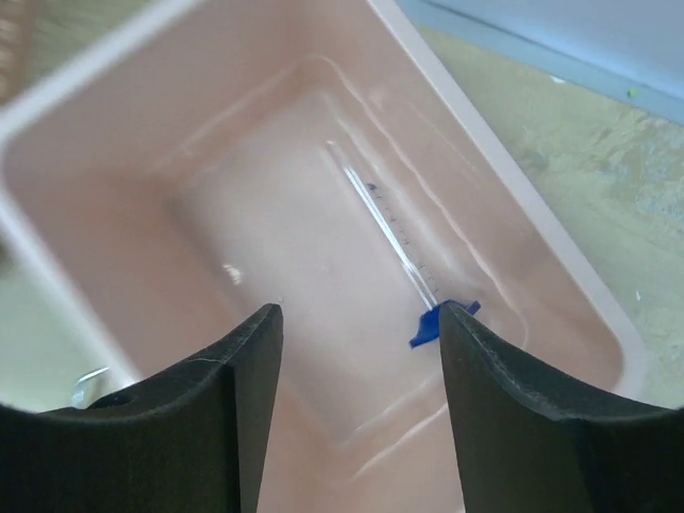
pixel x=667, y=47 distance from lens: 33 cm.
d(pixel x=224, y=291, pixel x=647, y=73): 37 cm.
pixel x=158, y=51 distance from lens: 23 cm.
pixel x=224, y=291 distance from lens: 36 cm.
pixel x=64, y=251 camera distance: 23 cm.
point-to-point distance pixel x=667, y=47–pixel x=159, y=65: 35 cm.
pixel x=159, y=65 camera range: 24 cm.
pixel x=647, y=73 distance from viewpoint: 36 cm.
